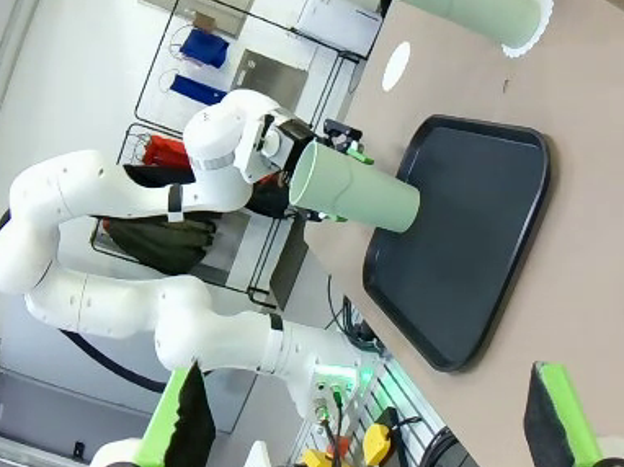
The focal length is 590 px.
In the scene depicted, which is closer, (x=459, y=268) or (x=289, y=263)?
(x=459, y=268)

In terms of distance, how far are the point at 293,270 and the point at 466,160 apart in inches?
153.89

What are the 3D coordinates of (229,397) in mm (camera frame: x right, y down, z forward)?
(-643, 1261, 4414)

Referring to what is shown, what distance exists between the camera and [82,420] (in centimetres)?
468.1

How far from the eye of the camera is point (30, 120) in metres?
4.099

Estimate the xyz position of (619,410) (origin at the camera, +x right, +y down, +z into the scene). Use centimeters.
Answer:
(21.5, 12.6, 36.5)

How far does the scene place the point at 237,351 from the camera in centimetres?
103.9

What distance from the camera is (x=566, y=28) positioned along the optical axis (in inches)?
22.19

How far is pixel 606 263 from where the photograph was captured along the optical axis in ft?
1.391

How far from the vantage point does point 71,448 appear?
4734mm

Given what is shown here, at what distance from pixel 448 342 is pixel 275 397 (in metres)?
3.368

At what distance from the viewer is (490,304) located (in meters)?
0.532

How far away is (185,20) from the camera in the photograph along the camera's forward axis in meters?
4.107

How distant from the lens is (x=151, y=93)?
417.7 cm

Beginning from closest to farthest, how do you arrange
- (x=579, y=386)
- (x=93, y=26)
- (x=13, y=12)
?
(x=579, y=386)
(x=13, y=12)
(x=93, y=26)

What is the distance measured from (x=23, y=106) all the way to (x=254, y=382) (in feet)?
8.990

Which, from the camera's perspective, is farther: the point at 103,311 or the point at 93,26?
the point at 93,26

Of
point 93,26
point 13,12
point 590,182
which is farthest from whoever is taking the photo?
point 93,26

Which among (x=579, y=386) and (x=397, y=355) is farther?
(x=397, y=355)

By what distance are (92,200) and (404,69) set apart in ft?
1.897

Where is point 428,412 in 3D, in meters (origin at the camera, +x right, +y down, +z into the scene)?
(0.176, 0.274, 0.864)

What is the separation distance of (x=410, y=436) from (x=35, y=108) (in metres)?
4.114

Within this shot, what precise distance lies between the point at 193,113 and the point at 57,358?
2.078 m
